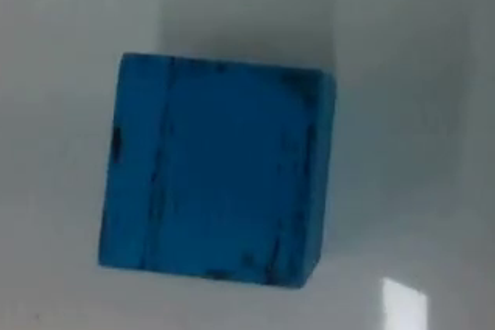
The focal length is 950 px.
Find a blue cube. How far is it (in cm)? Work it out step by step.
Position in the image: (215, 167)
Endpoints: (206, 278), (230, 61)
Span in the image = √((230 − 206)² + (278 − 61)²) = 218 px
Actual span ≈ 5.0 cm
Distance = focal length × actual span ÷ span in the image = 950 × 5.0 ÷ 218 = 21.8 cm
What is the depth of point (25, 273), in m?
0.278
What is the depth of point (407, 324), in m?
0.260
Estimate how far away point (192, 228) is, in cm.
21.8
